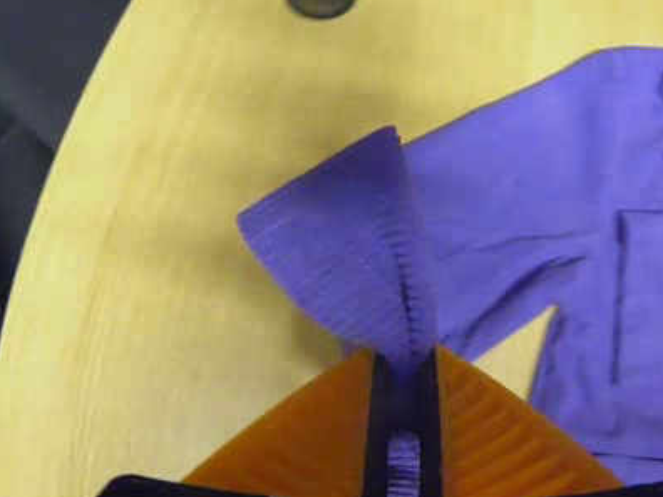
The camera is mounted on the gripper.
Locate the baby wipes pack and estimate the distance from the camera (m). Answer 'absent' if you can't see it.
absent
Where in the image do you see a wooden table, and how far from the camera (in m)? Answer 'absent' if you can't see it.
<131, 199>, 0.333 m
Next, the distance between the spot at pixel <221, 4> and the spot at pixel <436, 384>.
0.354 m
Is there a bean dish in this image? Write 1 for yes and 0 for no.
0
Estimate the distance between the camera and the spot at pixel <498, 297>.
0.321 m
